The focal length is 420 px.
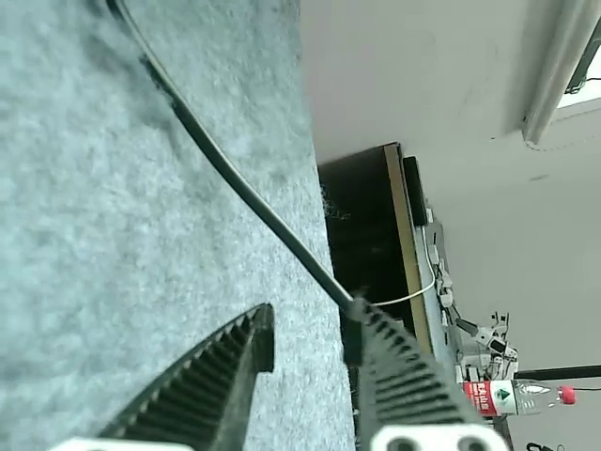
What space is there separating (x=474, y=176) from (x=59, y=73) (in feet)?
3.450

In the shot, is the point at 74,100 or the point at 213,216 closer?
the point at 74,100

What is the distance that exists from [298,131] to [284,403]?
0.145 meters

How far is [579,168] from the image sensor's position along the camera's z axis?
1.013m

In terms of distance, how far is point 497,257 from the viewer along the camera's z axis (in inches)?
50.84

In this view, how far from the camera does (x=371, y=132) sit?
0.758 meters

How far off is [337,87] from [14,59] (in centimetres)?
55.0

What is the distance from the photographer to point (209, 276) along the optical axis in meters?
0.143

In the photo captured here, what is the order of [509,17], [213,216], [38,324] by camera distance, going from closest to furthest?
[38,324], [213,216], [509,17]

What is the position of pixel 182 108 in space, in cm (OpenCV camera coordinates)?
(-4.2, -3.9, 13.9)

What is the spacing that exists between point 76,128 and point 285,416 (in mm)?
134

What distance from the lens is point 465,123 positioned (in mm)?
754

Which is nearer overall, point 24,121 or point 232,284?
point 24,121

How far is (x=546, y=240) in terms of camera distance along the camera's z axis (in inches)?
48.78

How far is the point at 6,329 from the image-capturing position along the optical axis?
0.268 feet

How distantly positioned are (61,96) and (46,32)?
0.015 metres

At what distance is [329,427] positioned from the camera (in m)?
0.215

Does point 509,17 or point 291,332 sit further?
point 509,17

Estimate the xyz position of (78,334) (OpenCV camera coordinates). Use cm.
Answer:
(-5.2, 2.4, 9.6)

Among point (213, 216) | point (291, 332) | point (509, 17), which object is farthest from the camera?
point (509, 17)

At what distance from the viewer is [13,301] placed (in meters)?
0.084

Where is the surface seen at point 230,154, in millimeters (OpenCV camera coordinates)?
(-32, -29, 170)

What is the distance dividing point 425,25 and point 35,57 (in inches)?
19.07
